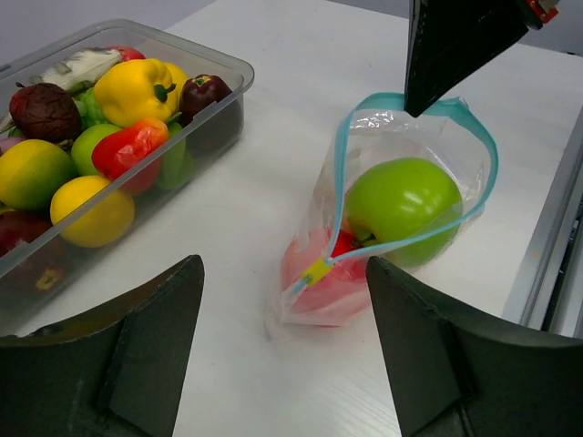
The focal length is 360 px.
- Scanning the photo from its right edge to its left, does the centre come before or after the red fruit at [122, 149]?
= before
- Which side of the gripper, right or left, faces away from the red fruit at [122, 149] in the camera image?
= right
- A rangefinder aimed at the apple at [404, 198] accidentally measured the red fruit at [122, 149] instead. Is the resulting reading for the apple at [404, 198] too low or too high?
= too high
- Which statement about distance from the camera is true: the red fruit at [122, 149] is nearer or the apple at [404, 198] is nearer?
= the apple is nearer
